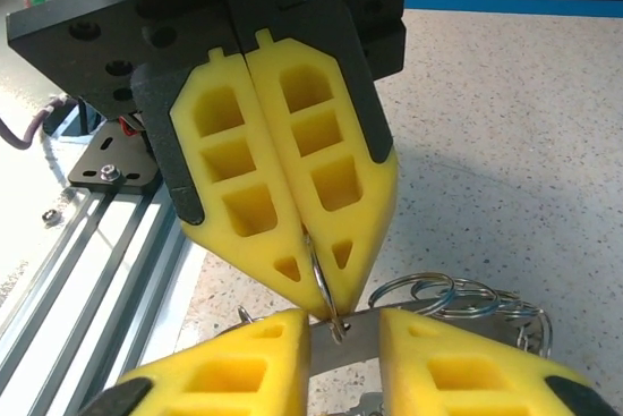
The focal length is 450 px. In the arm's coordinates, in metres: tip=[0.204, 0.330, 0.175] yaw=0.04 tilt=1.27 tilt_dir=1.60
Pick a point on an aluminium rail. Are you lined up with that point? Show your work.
Aluminium rail: pixel (77, 265)
Where the gripper would land if lowered straight down: (342, 367)
Gap right in the image ~ -0.171 m
Gap up in the image ~ 0.125 m
Image right, in the arm's axes = (cos(yaw), sin(yaw)) = (cos(0.04), sin(0.04)) = (0.999, 0.040)
Image up, in the arm's axes = (-sin(yaw), cos(yaw)) = (-0.040, 0.999)
Move = gap right * image right + gap up * image up = -0.171 * (0.999, 0.040) + 0.125 * (-0.040, 0.999) = (-0.176, 0.118) m
New position = tip + move = (0.204, 0.330) + (-0.176, 0.118) = (0.028, 0.448) m
Length of the move = sqrt((-0.176)**2 + 0.118**2) = 0.212 m
Lined up (within 0.02 m)? 0.212 >= 0.02, so no
